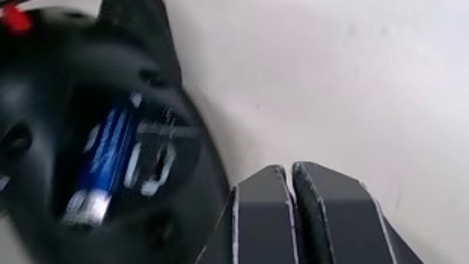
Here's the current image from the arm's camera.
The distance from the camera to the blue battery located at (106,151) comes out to 152 mm.
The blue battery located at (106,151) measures 11 mm across.
